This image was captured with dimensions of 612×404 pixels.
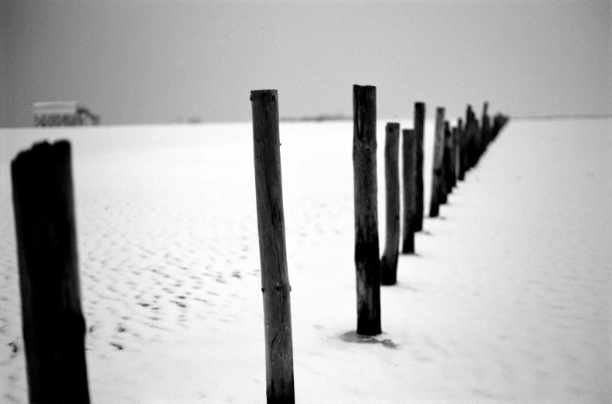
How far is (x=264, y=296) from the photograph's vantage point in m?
2.77

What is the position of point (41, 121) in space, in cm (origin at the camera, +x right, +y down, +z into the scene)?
(-211, -64, 440)

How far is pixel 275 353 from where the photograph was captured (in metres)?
2.76

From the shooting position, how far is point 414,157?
21.6 ft

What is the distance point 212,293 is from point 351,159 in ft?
42.1

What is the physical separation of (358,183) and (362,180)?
0.03 m

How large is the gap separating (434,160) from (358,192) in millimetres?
5338

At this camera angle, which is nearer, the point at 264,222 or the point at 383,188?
the point at 264,222

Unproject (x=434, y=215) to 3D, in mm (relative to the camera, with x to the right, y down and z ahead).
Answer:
(1985, 205, 8539)

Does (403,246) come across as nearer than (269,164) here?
No

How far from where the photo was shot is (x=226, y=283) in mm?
5223

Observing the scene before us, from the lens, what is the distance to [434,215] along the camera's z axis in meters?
8.54

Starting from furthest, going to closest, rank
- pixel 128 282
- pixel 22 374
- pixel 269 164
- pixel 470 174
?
pixel 470 174
pixel 128 282
pixel 22 374
pixel 269 164

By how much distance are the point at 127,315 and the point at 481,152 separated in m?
15.5

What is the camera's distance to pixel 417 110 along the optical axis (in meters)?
7.29

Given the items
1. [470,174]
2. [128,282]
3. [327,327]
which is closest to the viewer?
[327,327]

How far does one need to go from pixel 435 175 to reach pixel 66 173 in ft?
24.4

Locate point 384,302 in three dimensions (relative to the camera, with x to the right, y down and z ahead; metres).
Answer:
(0.65, 0.83, 4.55)

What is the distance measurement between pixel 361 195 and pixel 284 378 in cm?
132

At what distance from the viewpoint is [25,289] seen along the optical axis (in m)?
1.62

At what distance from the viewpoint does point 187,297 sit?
4.81 m

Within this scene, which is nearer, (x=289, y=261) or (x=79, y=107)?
(x=289, y=261)

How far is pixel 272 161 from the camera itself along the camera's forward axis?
2.68 meters
